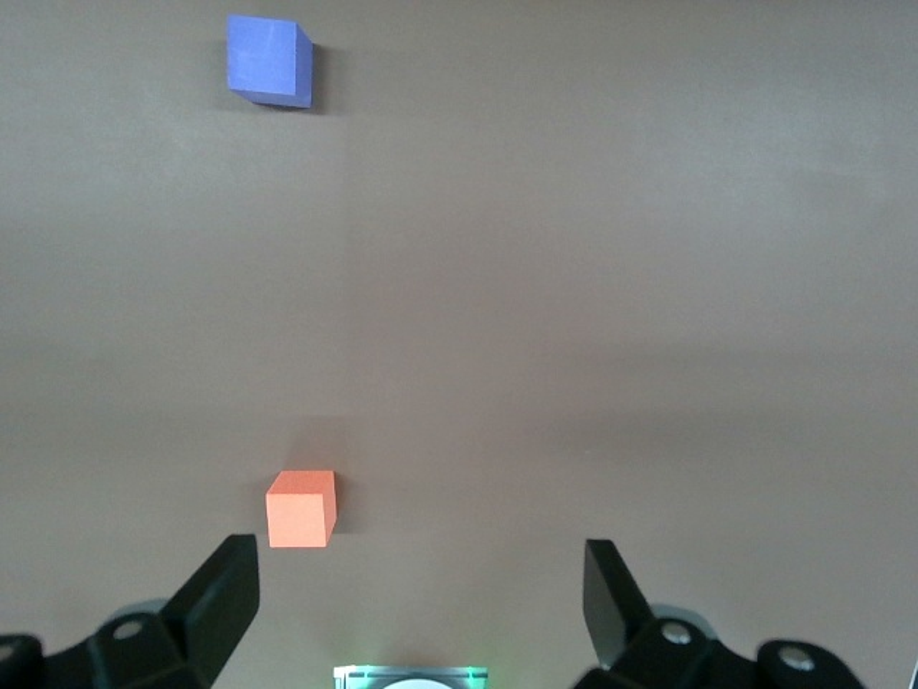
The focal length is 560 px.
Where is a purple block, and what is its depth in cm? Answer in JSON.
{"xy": [268, 61], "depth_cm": 48.3}
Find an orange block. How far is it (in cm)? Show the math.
Location: (301, 510)
Edge pixels: (301, 471), (301, 547)
Span in the image = 547 - 471 = 76 px
Actual span ≈ 8.2 cm
Depth = focal length * actual span / span in the image = 560 * 8.2 / 76 = 60.4 cm
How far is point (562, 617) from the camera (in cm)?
69.7
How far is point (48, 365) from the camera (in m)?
0.598
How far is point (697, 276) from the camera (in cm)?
60.3
